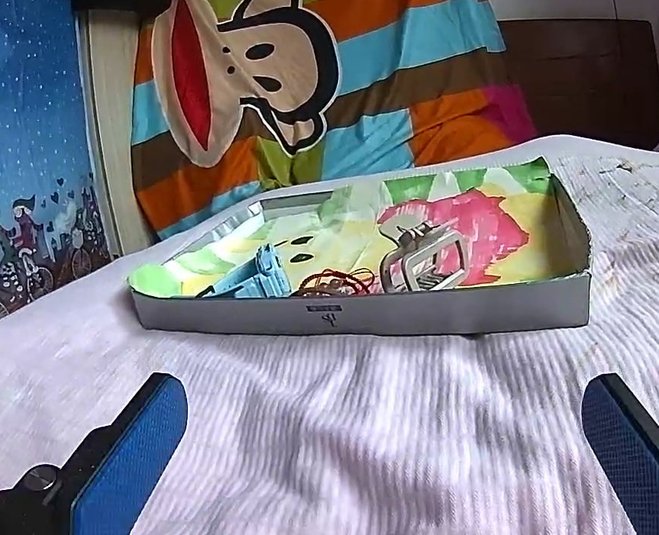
<question>Say the depth of the spot at pixel <558, 308>. Use inches.</question>
<answer>~10 in</answer>
<question>Give me the depth of the spot at pixel <172, 142>. Use inches.</question>
<answer>~56 in</answer>
<question>Find a blue hair clip and give the pixel.</question>
<answer><255, 281></answer>
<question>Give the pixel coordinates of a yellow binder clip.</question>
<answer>There isn't a yellow binder clip in this view.</answer>
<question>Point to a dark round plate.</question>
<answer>I don't see the dark round plate anywhere in the frame.</answer>
